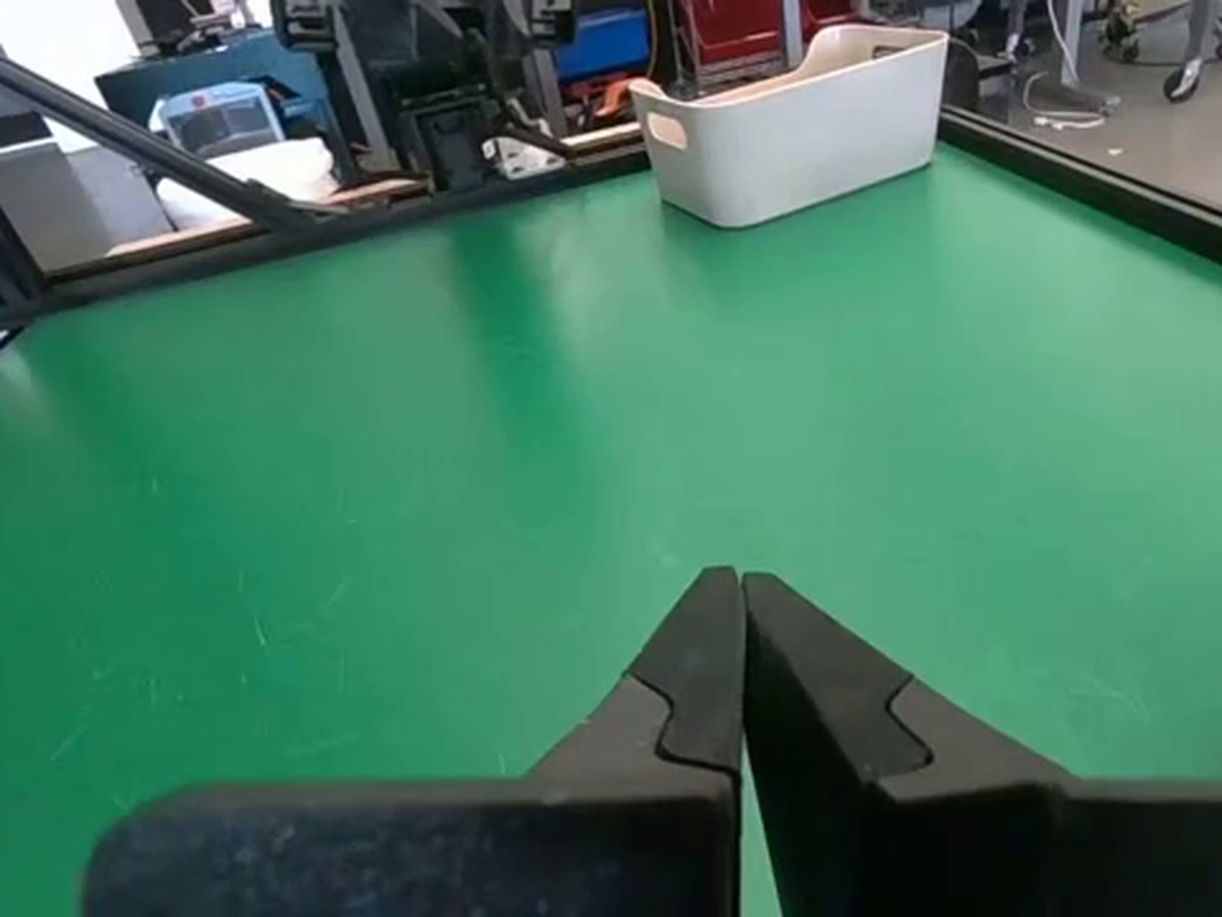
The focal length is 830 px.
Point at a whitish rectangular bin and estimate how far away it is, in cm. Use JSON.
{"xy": [777, 143], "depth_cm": 51.3}
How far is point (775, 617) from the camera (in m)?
0.090
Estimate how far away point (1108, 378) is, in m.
0.338
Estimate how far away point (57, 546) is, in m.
0.367
